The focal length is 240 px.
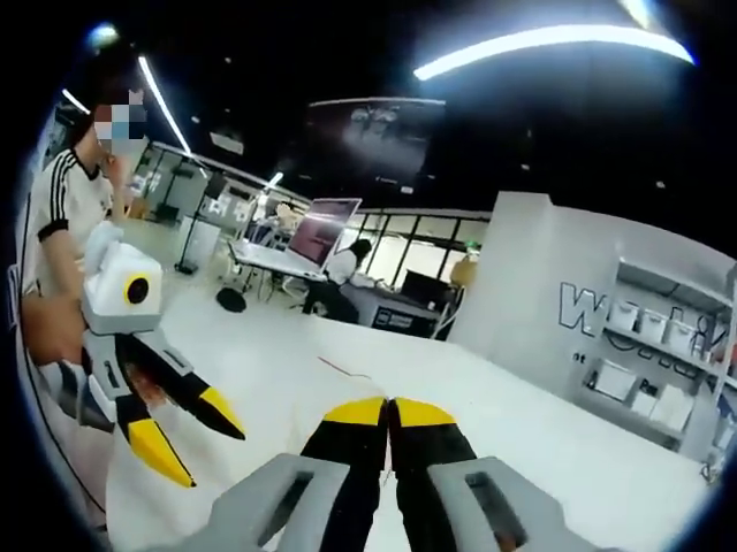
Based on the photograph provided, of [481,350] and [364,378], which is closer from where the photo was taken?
[364,378]

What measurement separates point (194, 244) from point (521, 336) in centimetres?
444.0

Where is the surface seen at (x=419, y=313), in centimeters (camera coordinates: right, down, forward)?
(40.8, 29.6, 266.4)

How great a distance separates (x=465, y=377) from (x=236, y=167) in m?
6.070

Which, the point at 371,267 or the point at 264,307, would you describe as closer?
the point at 264,307

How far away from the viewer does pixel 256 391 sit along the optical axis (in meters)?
0.265

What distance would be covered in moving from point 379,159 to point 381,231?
15.458 feet

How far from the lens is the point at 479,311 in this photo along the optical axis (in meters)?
2.716

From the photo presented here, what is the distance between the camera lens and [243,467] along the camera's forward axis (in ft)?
0.470

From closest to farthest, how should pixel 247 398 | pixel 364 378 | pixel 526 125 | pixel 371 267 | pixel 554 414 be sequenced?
pixel 247 398 → pixel 364 378 → pixel 554 414 → pixel 526 125 → pixel 371 267

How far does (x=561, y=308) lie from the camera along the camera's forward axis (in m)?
2.185

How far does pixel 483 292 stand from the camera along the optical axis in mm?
2738

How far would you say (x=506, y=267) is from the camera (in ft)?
8.555

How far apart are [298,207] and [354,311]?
398.7 centimetres

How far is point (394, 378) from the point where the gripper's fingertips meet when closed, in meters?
0.397

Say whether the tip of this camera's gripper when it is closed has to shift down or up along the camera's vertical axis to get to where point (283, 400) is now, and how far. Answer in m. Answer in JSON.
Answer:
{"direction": "down", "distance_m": 0.094}

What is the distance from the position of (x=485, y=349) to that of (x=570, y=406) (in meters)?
1.982

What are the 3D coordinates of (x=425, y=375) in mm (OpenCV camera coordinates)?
(109, 227, 590)

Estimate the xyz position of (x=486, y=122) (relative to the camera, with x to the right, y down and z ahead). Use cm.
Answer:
(108.9, -172.6, 197.1)

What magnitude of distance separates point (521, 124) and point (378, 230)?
3.911 m

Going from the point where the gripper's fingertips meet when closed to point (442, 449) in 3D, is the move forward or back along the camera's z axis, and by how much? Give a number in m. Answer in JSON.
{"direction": "back", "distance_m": 0.060}

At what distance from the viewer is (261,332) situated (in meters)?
0.449

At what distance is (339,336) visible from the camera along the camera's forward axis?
64.5cm

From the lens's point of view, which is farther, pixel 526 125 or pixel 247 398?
pixel 526 125

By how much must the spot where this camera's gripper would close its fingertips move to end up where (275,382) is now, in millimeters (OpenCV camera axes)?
(-164, 82, 180)

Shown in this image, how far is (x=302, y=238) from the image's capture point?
82.0 centimetres

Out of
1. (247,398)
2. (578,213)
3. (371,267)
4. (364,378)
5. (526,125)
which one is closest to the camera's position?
(247,398)
